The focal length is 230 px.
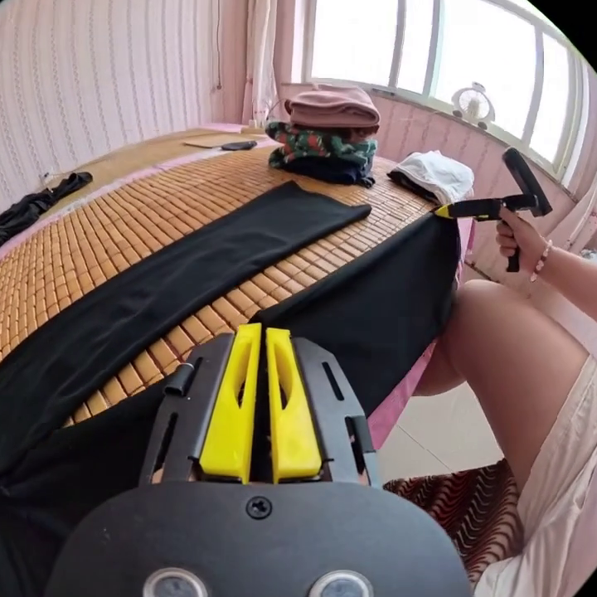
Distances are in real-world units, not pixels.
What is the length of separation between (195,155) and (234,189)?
0.558 metres

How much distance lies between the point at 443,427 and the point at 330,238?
0.989 meters

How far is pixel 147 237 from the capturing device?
442 mm

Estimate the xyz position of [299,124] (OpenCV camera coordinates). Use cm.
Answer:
(2.1, -59.9, 68.7)

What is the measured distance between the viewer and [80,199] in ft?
2.047

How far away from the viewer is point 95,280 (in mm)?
338

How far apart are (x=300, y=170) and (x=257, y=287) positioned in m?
0.602

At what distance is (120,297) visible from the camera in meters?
0.316

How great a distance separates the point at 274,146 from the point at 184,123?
1223mm

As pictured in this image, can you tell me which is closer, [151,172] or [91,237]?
[91,237]

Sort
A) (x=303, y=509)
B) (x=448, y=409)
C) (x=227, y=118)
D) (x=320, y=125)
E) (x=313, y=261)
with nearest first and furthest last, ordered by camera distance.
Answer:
(x=303, y=509) < (x=313, y=261) < (x=320, y=125) < (x=448, y=409) < (x=227, y=118)

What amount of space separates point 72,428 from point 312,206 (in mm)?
638

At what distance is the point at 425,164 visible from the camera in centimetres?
81.1

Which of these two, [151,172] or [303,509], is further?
[151,172]

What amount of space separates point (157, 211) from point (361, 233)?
0.515 metres

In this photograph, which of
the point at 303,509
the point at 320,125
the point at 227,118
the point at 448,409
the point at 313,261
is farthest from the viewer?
the point at 227,118

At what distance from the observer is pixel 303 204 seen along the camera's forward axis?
0.590 metres

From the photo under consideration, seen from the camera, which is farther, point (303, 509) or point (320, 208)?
point (320, 208)

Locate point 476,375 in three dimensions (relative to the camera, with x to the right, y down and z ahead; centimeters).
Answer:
(36.3, 14.0, 38.0)

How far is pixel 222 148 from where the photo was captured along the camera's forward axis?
3.358ft

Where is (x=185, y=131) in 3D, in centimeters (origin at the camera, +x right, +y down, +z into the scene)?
(-90.0, -145.6, 155.7)

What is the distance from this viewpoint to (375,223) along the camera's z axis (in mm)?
576

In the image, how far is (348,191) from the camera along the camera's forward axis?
713 millimetres
